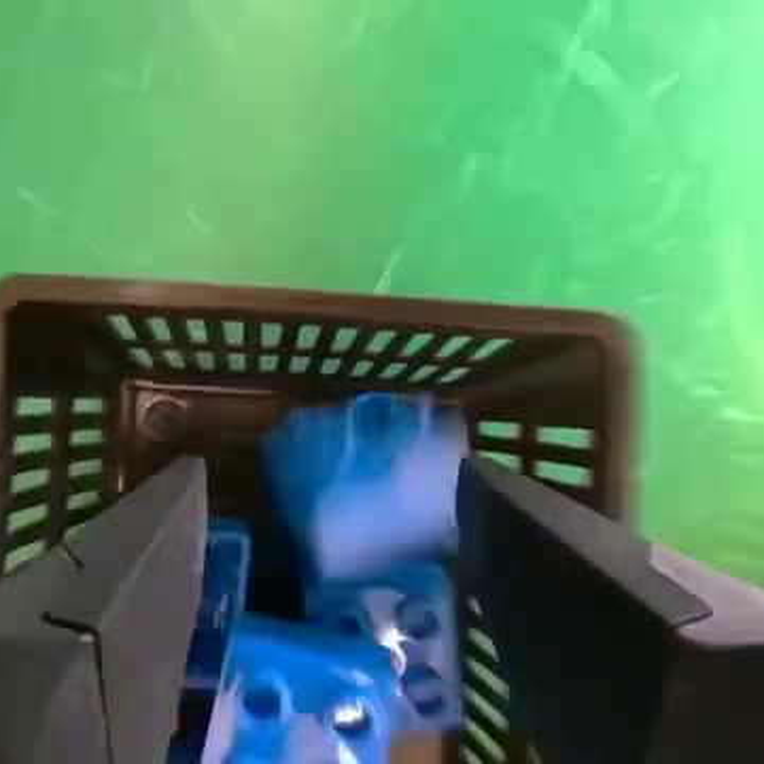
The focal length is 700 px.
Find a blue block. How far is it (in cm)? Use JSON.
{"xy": [304, 709], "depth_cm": 11.7}
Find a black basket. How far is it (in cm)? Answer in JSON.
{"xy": [134, 372], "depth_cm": 15.3}
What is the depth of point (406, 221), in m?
0.166
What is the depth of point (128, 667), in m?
0.069
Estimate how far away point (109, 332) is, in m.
0.127
